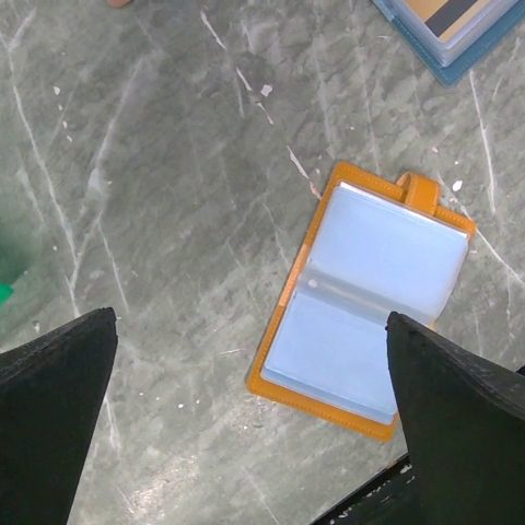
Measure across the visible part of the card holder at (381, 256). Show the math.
Actual size ~ 16.6 cm
Opposite edges: (316, 414), (413, 174)
Size in pixels = sqrt((413 - 316)**2 + (414 - 174)**2) = 259 px
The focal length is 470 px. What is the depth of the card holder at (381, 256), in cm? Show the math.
Depth = focal length * actual size / size in pixels = 470 * 16.6 / 259 = 30.1 cm
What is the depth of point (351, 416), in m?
0.31
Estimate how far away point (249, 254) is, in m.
0.30
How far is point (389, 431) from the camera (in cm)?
31.3
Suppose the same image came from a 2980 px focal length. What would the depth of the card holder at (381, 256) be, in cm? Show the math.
Depth = focal length * actual size / size in pixels = 2980 * 16.6 / 259 = 191.0 cm
